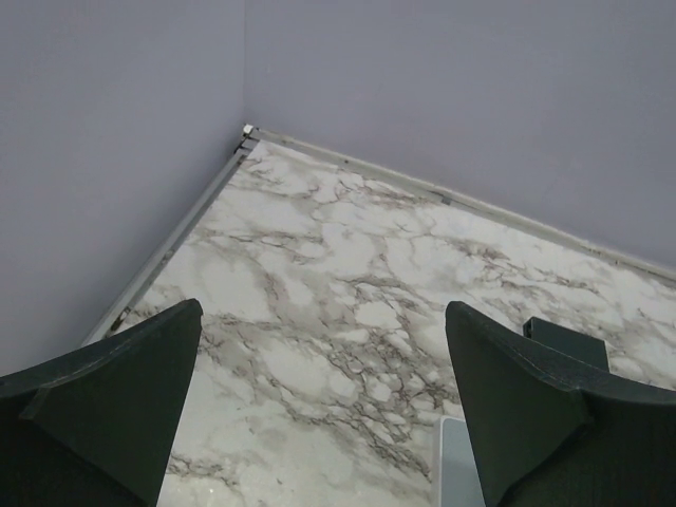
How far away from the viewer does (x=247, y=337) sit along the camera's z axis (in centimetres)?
46.7

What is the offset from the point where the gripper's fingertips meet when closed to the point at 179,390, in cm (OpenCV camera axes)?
(-4.4, 2.2, -2.1)

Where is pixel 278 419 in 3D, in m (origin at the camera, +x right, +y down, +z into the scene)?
(-0.064, 0.163, 0.418)

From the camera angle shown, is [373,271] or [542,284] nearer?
[373,271]

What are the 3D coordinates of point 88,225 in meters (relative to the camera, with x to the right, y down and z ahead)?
(-0.251, -0.033, 0.406)

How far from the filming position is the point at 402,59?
56.8cm

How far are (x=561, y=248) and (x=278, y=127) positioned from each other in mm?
509

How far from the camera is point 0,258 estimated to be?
320 mm

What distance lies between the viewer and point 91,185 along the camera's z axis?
1.289ft

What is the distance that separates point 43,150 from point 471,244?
0.533 metres

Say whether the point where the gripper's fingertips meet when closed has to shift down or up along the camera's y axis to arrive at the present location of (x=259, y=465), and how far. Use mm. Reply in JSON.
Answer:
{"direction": "down", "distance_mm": 177}

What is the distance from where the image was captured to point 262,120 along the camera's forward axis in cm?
70.6

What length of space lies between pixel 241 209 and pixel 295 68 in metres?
0.232

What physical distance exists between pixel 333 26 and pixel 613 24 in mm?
341

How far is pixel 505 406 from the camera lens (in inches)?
3.84

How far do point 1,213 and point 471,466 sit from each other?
46.3 cm

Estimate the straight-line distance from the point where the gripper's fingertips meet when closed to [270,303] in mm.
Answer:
360

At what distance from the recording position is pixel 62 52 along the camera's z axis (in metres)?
0.313

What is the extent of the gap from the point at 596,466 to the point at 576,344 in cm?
52.9

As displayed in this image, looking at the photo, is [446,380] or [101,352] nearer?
[101,352]

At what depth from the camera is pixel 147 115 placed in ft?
1.452

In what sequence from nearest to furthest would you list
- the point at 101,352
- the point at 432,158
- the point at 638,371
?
the point at 101,352
the point at 638,371
the point at 432,158

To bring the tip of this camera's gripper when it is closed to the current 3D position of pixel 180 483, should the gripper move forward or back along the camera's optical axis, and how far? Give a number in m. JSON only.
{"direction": "forward", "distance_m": 0.219}

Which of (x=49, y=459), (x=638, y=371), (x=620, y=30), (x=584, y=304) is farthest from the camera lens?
(x=584, y=304)

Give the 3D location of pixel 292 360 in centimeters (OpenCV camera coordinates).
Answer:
(-5.5, 11.3, 46.0)

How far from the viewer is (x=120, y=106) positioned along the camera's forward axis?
39.6 cm

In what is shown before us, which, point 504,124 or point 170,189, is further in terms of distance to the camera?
point 504,124
